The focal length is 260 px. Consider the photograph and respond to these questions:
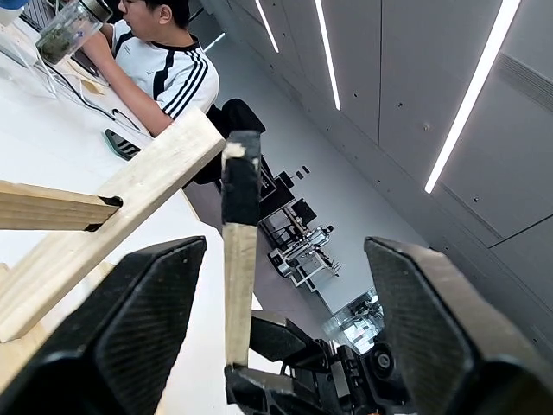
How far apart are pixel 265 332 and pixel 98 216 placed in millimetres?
139

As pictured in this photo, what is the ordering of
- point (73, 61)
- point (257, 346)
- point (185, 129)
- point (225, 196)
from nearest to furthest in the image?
point (225, 196) → point (257, 346) → point (185, 129) → point (73, 61)

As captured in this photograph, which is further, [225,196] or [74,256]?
[74,256]

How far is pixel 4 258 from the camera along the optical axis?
0.24 m

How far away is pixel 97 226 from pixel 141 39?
1.04 metres

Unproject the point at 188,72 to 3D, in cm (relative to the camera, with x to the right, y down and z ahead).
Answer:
(-32.4, -53.4, 91.0)

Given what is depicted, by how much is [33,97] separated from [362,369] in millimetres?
629

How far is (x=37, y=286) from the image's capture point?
7.22 inches

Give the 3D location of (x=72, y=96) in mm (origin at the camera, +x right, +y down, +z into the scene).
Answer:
(-449, -277, 557)

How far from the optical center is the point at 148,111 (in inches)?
33.76

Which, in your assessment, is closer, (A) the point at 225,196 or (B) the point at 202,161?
(A) the point at 225,196

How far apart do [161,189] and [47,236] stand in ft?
0.28

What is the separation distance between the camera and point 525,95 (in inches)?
71.51

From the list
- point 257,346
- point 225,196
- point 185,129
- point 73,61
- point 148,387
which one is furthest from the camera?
point 73,61

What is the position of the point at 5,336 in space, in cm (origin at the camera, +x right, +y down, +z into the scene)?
(-19.3, 7.7, 17.8)

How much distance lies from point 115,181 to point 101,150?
417 mm

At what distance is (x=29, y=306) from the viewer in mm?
182

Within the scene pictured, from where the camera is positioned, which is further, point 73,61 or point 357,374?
point 73,61

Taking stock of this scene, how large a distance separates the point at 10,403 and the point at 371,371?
0.611 ft

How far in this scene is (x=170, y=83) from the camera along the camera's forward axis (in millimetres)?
908

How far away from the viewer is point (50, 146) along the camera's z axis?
39.6 cm

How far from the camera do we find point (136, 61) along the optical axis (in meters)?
0.93

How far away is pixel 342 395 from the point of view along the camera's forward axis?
172 mm
